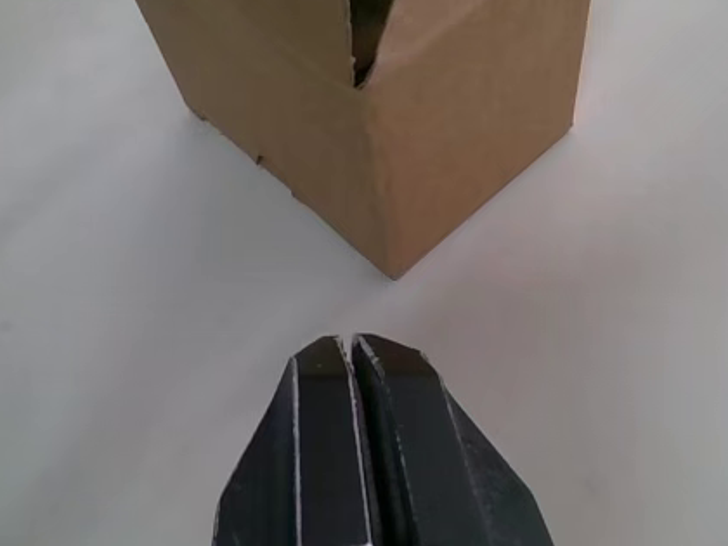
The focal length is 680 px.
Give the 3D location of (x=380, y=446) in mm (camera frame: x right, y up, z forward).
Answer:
(2, -18, 69)

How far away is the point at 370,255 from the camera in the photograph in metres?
0.169

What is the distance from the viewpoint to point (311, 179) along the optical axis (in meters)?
0.161

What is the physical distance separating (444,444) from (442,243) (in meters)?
0.105

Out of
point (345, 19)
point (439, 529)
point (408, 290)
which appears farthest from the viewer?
point (408, 290)

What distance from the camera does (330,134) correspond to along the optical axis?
0.447 ft

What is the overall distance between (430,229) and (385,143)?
0.036 metres

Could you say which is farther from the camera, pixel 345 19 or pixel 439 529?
pixel 345 19

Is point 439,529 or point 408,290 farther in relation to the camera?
point 408,290

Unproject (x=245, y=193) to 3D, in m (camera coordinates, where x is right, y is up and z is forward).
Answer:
(-0.034, 0.023, 0.195)

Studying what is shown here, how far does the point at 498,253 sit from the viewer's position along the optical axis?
0.166 metres

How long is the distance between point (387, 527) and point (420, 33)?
0.286 feet

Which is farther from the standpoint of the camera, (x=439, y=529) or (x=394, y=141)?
(x=394, y=141)

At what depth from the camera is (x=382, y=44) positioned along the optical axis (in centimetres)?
11.7

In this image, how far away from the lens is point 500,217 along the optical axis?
172mm

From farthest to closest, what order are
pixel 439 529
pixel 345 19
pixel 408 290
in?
pixel 408 290, pixel 345 19, pixel 439 529

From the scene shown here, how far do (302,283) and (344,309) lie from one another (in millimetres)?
15

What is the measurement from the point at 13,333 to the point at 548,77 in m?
0.159

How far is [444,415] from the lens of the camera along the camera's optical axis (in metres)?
0.073

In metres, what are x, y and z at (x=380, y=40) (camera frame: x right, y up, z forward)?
(0.002, 0.038, 0.116)

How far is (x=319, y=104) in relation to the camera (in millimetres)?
132

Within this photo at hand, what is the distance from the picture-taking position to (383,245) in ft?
0.513
